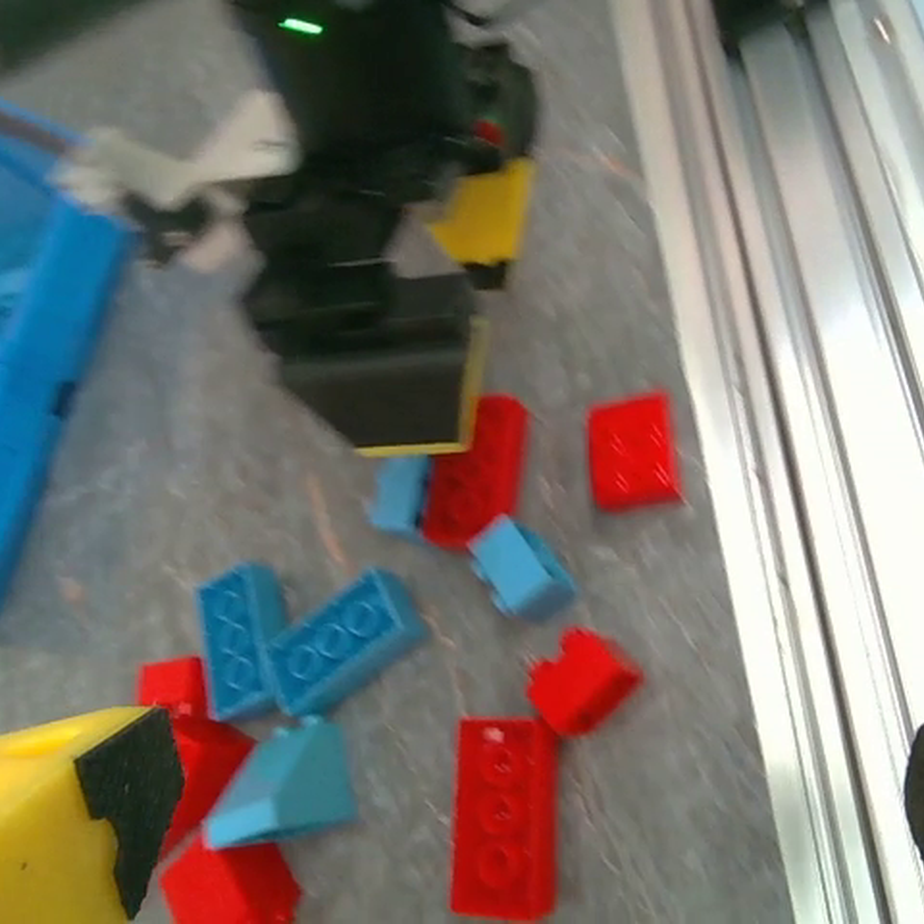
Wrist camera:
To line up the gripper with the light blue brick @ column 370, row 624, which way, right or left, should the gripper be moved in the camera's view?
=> Left.
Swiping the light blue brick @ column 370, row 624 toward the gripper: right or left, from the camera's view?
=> Right.
